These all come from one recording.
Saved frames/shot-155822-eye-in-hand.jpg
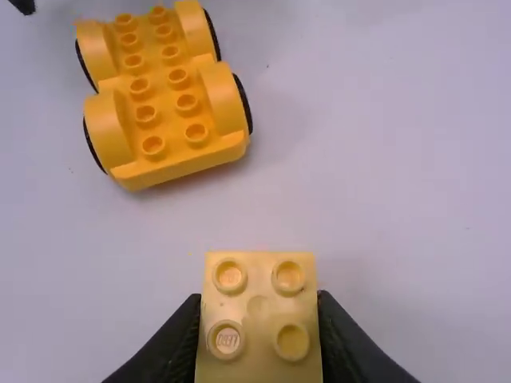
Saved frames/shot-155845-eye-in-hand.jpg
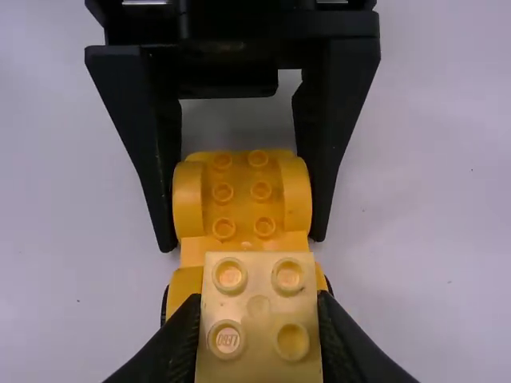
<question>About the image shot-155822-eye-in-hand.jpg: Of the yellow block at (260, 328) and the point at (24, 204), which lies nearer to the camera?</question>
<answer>the yellow block at (260, 328)</answer>
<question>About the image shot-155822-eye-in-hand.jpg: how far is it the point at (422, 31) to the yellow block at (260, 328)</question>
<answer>about 0.184 m</answer>
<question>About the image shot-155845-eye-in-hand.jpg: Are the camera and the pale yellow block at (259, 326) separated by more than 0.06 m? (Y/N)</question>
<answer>Y</answer>
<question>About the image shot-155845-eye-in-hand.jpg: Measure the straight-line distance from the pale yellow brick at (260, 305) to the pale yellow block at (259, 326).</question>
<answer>about 0.005 m</answer>
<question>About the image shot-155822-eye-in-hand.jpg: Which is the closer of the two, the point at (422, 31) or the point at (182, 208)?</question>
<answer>the point at (182, 208)</answer>
